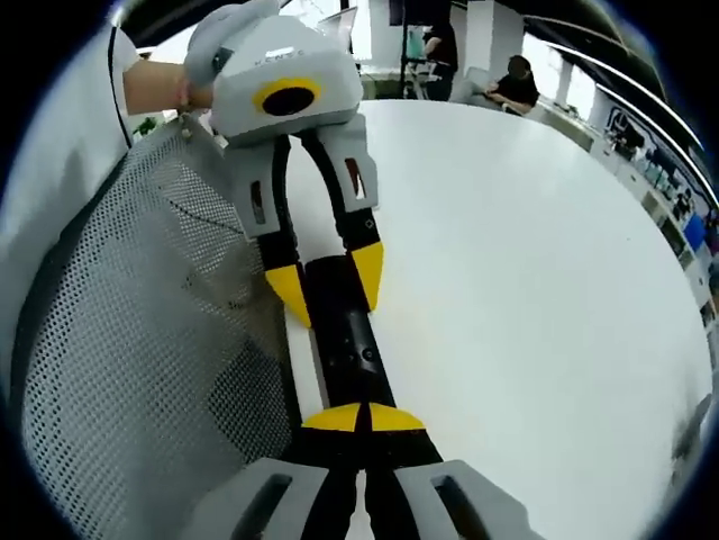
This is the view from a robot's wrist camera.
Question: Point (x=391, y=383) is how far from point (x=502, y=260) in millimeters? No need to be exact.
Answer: 156 mm

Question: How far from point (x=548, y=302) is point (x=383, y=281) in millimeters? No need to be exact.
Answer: 160 mm

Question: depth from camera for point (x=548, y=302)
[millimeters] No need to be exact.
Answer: 170 mm

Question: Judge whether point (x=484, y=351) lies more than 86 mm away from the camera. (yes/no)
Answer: Yes

